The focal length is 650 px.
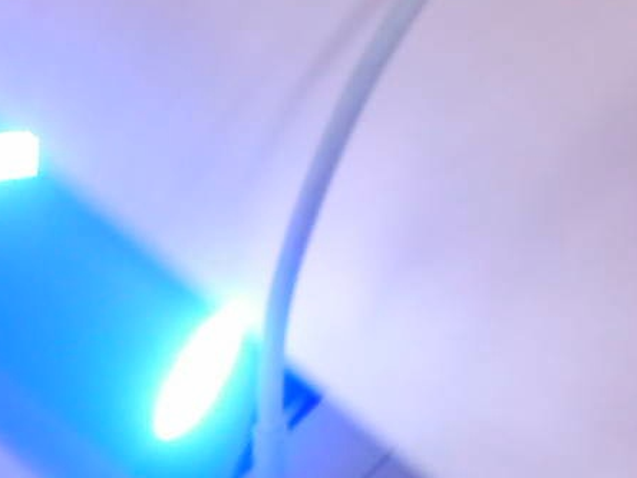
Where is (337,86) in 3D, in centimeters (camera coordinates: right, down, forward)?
(0.4, -3.0, 13.0)

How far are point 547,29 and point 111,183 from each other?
0.309 ft

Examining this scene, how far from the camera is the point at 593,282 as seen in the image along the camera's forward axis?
13.6 centimetres

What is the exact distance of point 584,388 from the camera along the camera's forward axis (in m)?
0.145

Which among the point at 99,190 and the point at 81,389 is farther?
the point at 81,389

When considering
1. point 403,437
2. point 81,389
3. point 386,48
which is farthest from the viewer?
point 81,389

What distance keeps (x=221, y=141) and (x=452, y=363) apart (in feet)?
0.233

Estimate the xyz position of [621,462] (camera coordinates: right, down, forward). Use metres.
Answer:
(0.071, 0.052, 0.149)

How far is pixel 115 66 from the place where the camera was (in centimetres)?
13.6

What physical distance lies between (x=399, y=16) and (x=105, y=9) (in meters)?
0.058

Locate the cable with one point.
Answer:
(300, 214)

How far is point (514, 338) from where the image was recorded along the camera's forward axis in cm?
14.3

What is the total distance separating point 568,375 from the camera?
14.4 centimetres

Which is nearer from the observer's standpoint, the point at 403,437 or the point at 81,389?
the point at 403,437

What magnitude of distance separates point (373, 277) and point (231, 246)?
3.2 centimetres

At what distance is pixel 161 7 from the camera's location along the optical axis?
130 millimetres

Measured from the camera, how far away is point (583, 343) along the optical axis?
0.141 meters

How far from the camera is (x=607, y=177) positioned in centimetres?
12.8
